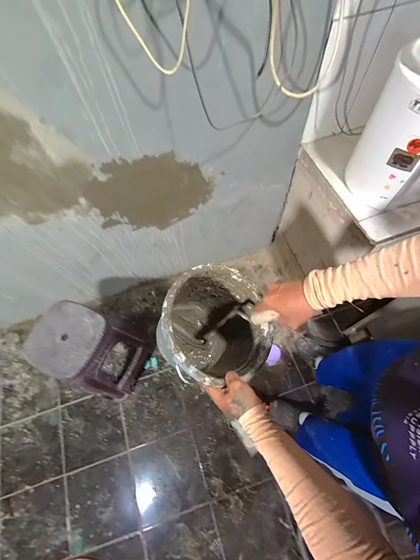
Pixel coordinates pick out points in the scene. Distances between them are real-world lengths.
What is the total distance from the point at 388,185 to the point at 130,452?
1.510 m

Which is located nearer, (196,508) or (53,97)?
(53,97)

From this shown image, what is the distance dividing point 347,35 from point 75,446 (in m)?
1.880

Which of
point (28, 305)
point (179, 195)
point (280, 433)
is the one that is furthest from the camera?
point (28, 305)

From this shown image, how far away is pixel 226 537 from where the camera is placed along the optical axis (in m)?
1.034

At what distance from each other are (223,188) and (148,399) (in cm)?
109.5

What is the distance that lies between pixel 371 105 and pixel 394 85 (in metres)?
0.307

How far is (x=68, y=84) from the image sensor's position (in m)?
0.648

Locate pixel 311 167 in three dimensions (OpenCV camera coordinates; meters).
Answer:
(0.393, -0.428, 0.994)

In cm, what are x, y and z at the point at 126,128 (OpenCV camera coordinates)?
(-23.9, -43.3, 77.3)

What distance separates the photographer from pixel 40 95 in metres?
0.647

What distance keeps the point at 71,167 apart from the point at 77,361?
2.175 feet

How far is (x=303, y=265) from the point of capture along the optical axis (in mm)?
1311

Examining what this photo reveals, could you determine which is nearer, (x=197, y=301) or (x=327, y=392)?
(x=197, y=301)

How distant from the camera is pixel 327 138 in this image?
100.0cm

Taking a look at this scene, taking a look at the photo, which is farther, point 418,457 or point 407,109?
point 407,109

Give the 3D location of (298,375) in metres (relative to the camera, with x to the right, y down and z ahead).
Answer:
(0.470, 0.511, 1.311)

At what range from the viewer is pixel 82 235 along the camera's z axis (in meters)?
1.072

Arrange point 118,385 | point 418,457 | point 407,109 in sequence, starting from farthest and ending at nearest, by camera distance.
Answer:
point 118,385
point 407,109
point 418,457

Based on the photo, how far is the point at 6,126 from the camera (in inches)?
26.78

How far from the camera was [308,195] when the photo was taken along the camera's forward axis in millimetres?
1070

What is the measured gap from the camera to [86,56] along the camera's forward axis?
2.028 ft

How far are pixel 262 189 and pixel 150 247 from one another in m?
0.597
